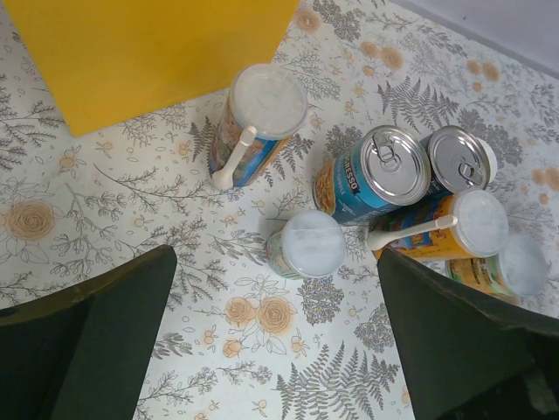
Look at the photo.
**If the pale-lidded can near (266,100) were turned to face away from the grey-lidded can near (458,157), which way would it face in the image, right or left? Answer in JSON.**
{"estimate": "left"}

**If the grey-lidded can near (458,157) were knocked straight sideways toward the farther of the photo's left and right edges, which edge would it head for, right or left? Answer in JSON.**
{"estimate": "left"}

